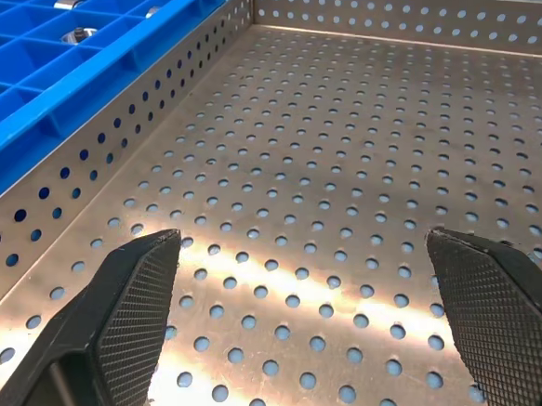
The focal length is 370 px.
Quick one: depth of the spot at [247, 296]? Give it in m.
Depth: 0.190 m.
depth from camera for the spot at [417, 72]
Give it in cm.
That's 33.7 cm.
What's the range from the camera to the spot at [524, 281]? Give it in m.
It's about 0.069 m away.
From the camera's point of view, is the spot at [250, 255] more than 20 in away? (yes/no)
no
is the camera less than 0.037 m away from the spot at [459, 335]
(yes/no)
no
